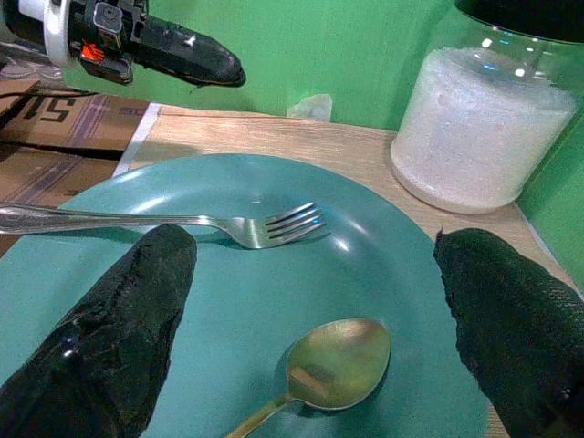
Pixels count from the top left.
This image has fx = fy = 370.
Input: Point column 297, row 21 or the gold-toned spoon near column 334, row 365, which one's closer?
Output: gold-toned spoon near column 334, row 365
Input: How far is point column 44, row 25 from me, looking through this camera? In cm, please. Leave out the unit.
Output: 20.0
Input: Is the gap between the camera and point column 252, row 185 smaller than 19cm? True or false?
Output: false
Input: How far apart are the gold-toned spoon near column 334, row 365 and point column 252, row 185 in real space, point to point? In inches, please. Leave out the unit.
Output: 5.3
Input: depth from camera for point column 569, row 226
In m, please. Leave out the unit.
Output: 0.257
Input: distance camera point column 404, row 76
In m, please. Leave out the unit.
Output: 0.328
